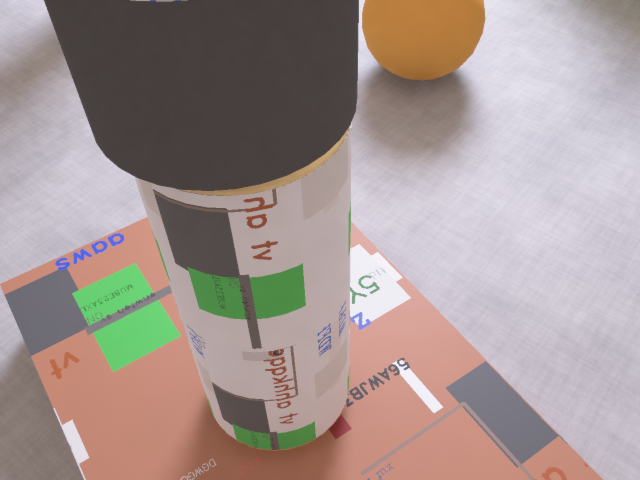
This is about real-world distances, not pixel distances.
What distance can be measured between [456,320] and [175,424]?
13.8cm

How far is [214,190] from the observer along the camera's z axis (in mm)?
129

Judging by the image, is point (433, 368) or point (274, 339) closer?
point (274, 339)

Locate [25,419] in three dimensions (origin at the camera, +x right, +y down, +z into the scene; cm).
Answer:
(-12.6, 7.7, 28.0)

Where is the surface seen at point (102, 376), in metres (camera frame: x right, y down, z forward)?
(-0.085, 0.053, 0.255)

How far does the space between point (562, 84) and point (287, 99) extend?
1.169 feet

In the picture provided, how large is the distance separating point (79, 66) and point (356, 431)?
16.6 cm

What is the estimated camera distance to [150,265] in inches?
11.48

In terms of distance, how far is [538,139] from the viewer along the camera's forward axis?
0.391 meters

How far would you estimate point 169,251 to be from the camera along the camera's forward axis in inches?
6.28

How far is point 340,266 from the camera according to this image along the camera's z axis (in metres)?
0.175

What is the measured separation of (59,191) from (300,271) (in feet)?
0.850

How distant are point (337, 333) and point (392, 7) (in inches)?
10.02

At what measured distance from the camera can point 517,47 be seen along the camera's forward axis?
0.456 meters

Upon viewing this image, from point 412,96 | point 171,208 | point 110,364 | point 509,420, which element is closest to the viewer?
point 171,208

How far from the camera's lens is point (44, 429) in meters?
0.276

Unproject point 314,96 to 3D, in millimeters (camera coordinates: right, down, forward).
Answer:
(-1, -27, 123)

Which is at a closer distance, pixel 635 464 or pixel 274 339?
pixel 274 339

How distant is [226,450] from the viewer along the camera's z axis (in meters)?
0.234

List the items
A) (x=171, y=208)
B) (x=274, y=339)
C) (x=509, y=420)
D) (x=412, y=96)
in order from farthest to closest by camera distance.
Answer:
(x=412, y=96)
(x=509, y=420)
(x=274, y=339)
(x=171, y=208)

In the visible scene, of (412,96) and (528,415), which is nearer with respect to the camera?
(528,415)

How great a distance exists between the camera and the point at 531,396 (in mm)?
280

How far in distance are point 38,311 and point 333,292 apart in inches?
6.21
